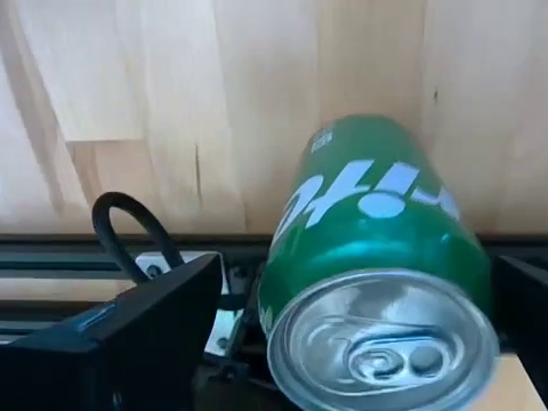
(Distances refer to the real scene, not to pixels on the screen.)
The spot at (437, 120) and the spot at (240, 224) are 12.1 cm apart.
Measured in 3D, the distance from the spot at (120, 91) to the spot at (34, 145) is 6.5 cm.
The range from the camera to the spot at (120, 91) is 19.5 cm.
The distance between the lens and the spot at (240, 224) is 21.9 cm.
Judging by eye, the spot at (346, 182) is 10.1 cm from the camera.
